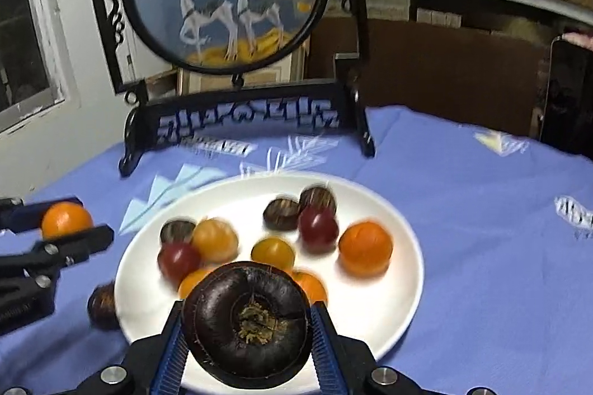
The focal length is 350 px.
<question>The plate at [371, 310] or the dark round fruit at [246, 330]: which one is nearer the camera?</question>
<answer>The dark round fruit.</answer>
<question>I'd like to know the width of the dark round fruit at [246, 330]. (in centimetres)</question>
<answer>4.0 centimetres.</answer>
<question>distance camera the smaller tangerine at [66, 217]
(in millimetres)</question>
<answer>186 millimetres.</answer>
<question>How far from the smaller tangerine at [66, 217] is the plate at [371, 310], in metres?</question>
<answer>0.222 metres.</answer>
